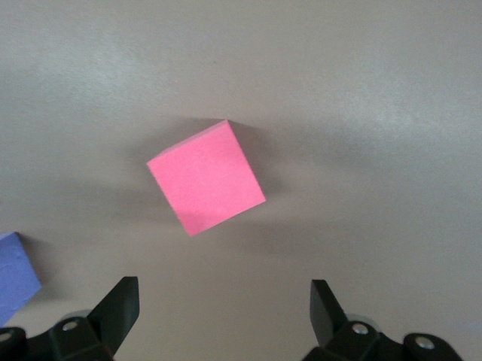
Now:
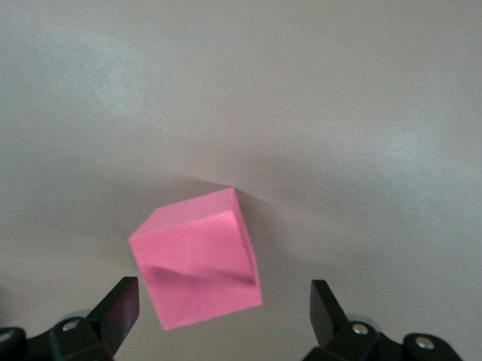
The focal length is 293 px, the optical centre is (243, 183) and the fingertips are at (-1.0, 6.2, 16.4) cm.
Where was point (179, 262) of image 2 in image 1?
[191, 175]
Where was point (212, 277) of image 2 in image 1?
[221, 184]
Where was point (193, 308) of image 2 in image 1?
[209, 213]
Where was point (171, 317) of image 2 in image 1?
[192, 223]
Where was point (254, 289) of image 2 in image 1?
[258, 187]
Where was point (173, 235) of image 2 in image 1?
[183, 153]
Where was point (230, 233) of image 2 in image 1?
[229, 143]
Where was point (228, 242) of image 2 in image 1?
[229, 152]
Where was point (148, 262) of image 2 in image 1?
[166, 179]
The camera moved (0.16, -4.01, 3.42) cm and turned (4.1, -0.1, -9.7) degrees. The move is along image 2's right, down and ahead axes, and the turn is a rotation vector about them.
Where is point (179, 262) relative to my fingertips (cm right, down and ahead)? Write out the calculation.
Same point in image 1: (191, 175)
Lens distortion: small
Corrected for the turn = (191, 175) rotated by (-4.1, 0.1, 9.7) degrees = (192, 187)
Parallax in y = 187 - 262 = -75 px
Pixels from centre = 187 - 183 = 4 px
Depth = (focal length * move down - pixels from centre * move ahead) / parallax = (293 * (-4.01) - 4 * 3.42) / (-75) = (-1174.93 - 13.68) / (-75) = -1188.61 / (-75) = 15.8 cm
Right of the camera = (x - centre x) * depth / focal length = (179 - 243) * 15.8 / 293 = -3.5 cm
Down from the camera = (y - centre y) * depth / focal length = (262 - 183) * 15.8 / 293 = 4.3 cm
Offset = (right, down, depth) - fingertips = (-3.5, 4.3, 15.8) - (-1.0, 6.2, 16.4) = (-2.5, -1.9, -0.6) cm
Between the fingers? no
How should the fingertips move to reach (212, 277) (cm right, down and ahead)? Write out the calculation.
Same point in image 1: (221, 184)
Lens distortion: small
Corrected for the turn = (221, 184) rotated by (-4.1, 0.1, 9.7) degrees = (220, 201)
Parallax in y = 201 - 277 = -76 px
Pixels from centre = 201 - 183 = 18 px
Depth = (focal length * move down - pixels from centre * move ahead) / parallax = (293 * (-4.01) - 18 * 3.42) / (-76) = (-1174.93 - 61.56) / (-76) = -1236.49 / (-76) = 16.3 cm
Right of the camera = (x - centre x) * depth / focal length = (212 - 243) * 16.3 / 293 = -1.7 cm
Down from the camera = (y - centre y) * depth / focal length = (277 - 183) * 16.3 / 293 = 5.2 cm
Offset = (right, down, depth) - fingertips = (-1.7, 5.2, 16.3) - (-1.0, 6.2, 16.4) = (-0.7, -1.0, -0.1) cm
Between the fingers? maybe
